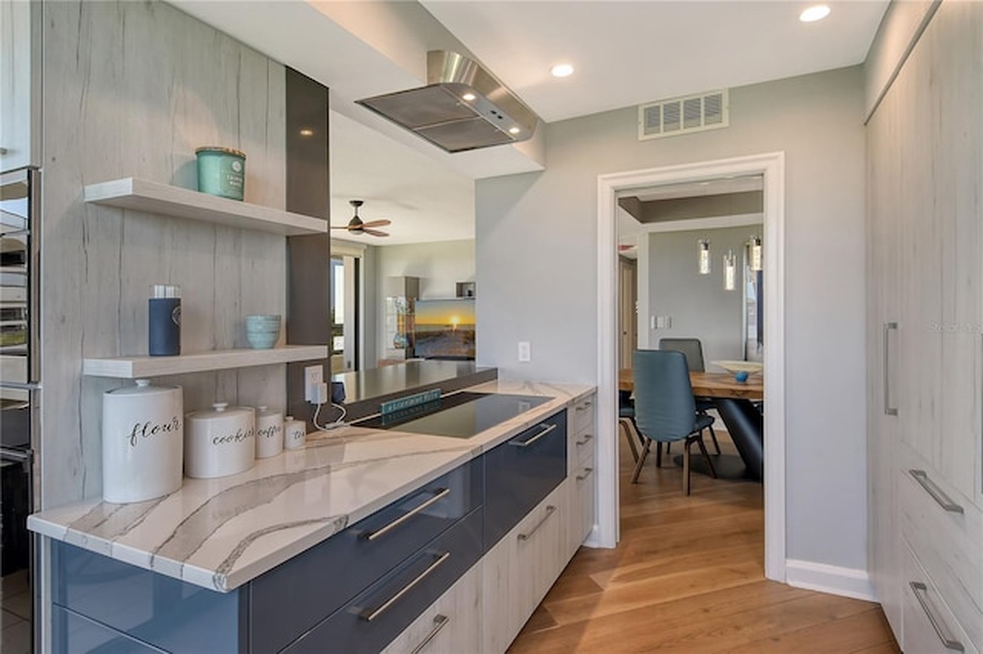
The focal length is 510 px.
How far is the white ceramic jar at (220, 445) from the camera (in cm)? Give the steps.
Endpoints: (220, 402), (220, 477)
Physical size ≈ 18.4 cm
Size in pixels = 477 − 402 = 75 px
Distance from the camera = focal length × physical size ÷ size in pixels = 510 × 18.4 ÷ 75 = 125.1 cm
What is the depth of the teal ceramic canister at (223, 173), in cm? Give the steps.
Endpoints: (220, 146), (220, 197)
Physical size ≈ 12.7 cm
Size in pixels = 197 − 146 = 51 px
Distance from the camera = focal length × physical size ÷ size in pixels = 510 × 12.7 ÷ 51 = 127.0 cm
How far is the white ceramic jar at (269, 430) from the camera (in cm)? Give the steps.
Endpoints: (268, 408), (267, 458)
Physical size ≈ 14.2 cm
Size in pixels = √((268 − 267)² + (458 − 408)²) = 50 px
Distance from the camera = focal length × physical size ÷ size in pixels = 510 × 14.2 ÷ 50 = 144.8 cm
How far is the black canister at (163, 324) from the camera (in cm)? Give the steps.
Endpoints: (164, 284), (164, 356)
Physical size ≈ 16.5 cm
Size in pixels = 356 − 284 = 72 px
Distance from the camera = focal length × physical size ÷ size in pixels = 510 × 16.5 ÷ 72 = 116.9 cm
